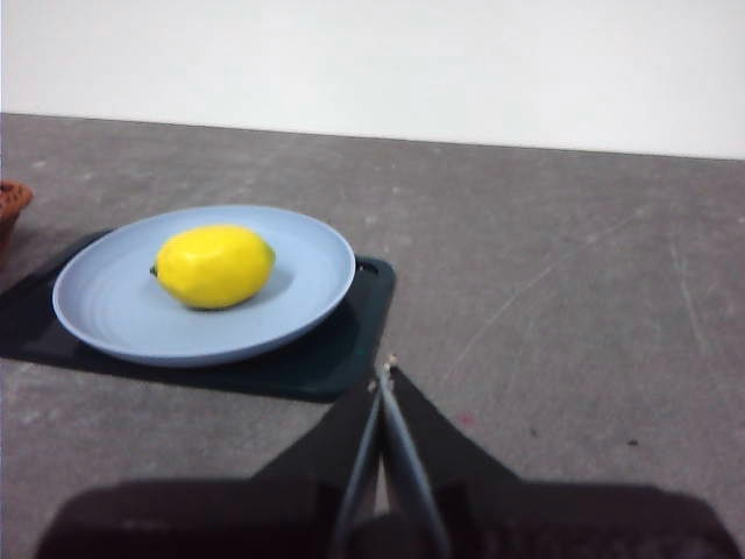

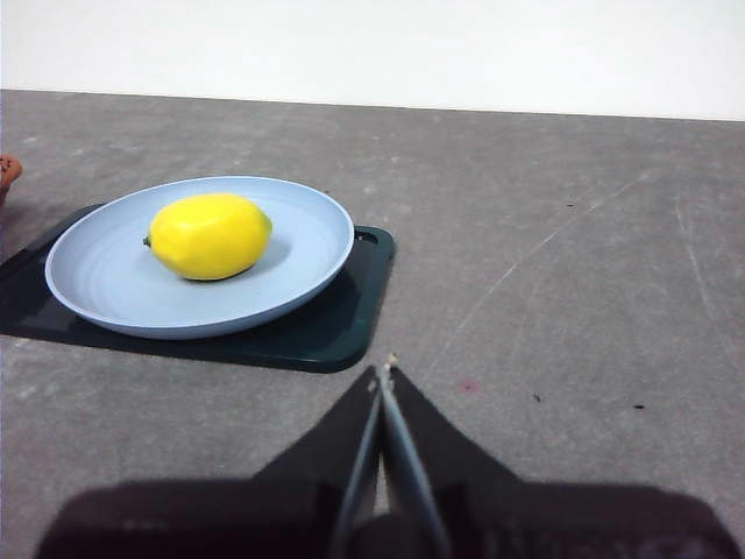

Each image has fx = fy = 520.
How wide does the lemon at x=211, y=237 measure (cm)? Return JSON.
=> {"value_cm": 7.6}
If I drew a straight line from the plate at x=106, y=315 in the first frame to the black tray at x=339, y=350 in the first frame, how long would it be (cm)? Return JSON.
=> {"value_cm": 15.8}
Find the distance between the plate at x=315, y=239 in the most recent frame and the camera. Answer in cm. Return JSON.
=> {"value_cm": 39.3}
